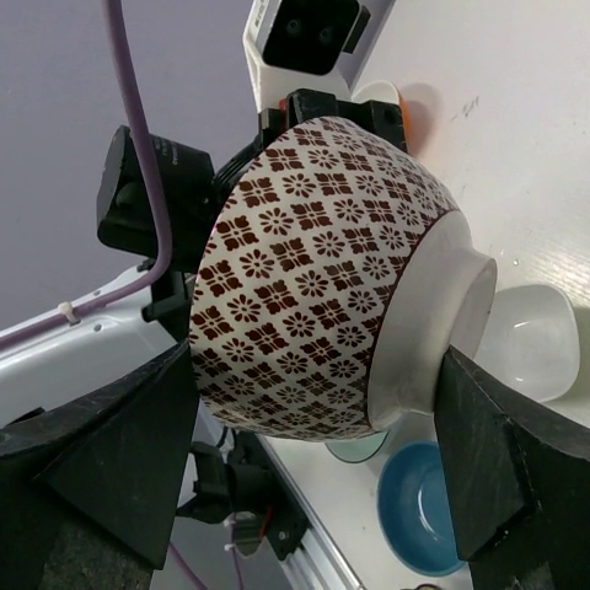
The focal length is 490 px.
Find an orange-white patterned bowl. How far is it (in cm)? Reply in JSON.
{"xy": [341, 275], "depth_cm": 11.9}
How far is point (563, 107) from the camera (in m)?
0.48
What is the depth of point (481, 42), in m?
0.58
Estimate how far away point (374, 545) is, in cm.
52.6
